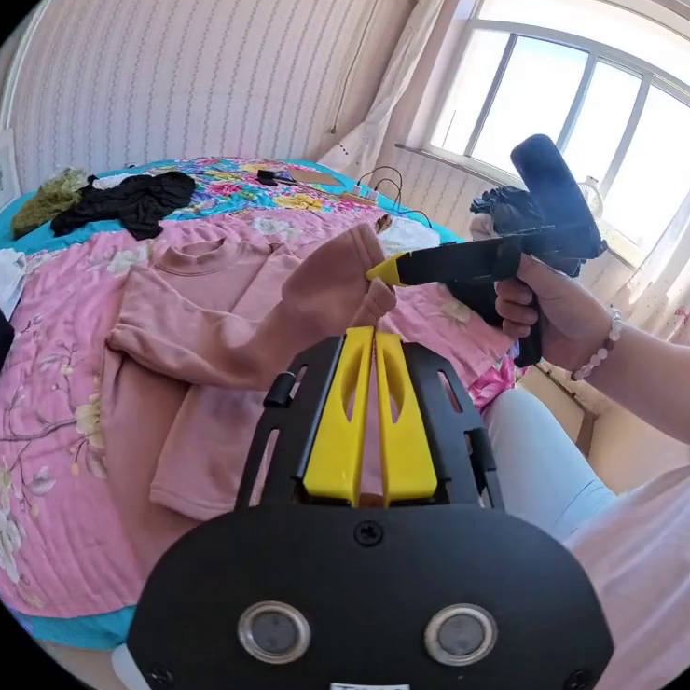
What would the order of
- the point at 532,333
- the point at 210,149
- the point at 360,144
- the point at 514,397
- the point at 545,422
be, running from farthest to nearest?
the point at 360,144 → the point at 210,149 → the point at 514,397 → the point at 545,422 → the point at 532,333

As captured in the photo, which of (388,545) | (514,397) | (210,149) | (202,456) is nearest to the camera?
(388,545)

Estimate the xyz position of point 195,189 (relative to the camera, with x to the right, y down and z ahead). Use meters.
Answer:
(-0.622, -0.602, 0.855)

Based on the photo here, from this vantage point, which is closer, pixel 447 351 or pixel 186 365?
pixel 186 365

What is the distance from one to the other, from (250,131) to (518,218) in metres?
1.797

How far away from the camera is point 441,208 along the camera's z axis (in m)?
1.604

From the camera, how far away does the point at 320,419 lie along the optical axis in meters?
0.081

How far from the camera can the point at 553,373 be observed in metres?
1.362

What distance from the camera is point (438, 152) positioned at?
157.6cm

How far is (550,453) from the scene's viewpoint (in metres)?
0.297

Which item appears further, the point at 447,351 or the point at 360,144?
the point at 360,144

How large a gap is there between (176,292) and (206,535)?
0.513 metres

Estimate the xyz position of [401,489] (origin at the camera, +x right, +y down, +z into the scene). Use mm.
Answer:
(14, 37, 61)

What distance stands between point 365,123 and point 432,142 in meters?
0.551

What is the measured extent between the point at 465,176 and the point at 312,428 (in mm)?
1892

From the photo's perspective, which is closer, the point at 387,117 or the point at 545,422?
the point at 545,422

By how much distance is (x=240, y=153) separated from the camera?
143.8 centimetres

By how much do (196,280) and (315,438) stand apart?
1.730 feet

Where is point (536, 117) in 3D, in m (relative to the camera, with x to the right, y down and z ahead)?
(1.168, -1.441, 0.963)

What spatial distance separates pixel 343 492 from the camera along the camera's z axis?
6.2cm

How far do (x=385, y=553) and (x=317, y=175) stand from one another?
1.697m

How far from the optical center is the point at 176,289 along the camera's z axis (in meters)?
0.457

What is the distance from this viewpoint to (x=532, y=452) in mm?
318
